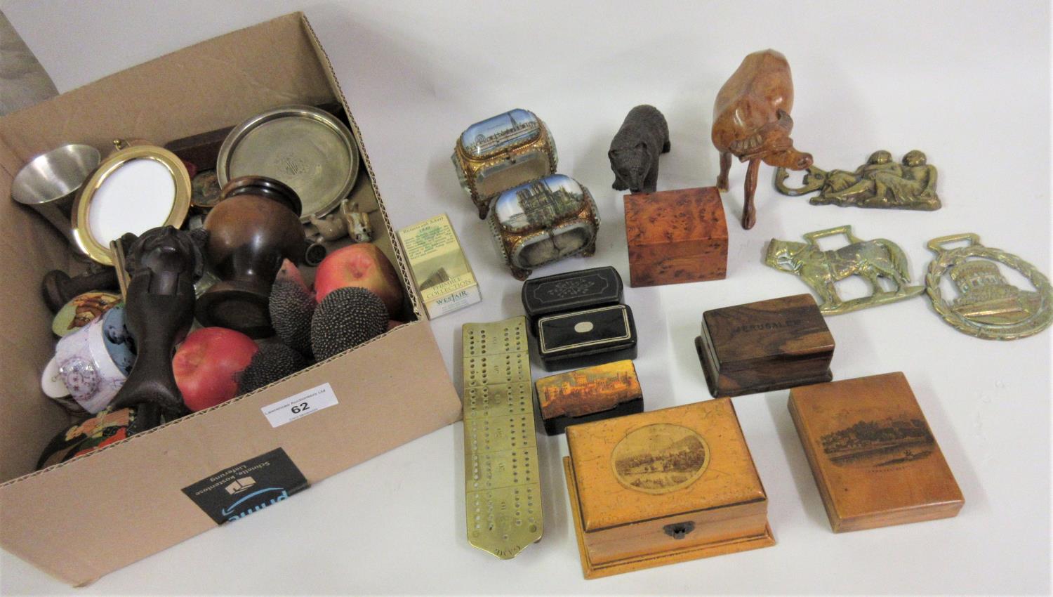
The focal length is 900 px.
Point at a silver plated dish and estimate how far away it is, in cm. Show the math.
Pixel: (294, 155)
Endpoints: (225, 139), (357, 171)
Size in the image = sqrt((357 - 225)^2 + (171 - 139)^2) = 136 px
Actual size: about 10.7 cm
Distance = focal length * actual size / size in the image = 900 * 10.7 / 136 = 70.8 cm
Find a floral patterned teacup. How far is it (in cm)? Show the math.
Pixel: (90, 363)
Endpoints: (59, 402), (123, 305)
Size in the image = sqrt((123 - 59)^2 + (402 - 305)^2) = 116 px
Actual size: about 7.5 cm
Distance = focal length * actual size / size in the image = 900 * 7.5 / 116 = 58.2 cm
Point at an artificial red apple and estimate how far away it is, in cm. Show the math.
Pixel: (360, 274)
Endpoints: (319, 265), (401, 284)
Size in the image = sqrt((401 - 319)^2 + (284 - 265)^2) = 84 px
Actual size: about 5.6 cm
Distance = focal length * actual size / size in the image = 900 * 5.6 / 84 = 60.0 cm
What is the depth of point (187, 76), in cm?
69.6
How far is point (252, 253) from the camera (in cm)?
59.4
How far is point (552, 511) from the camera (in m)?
0.54
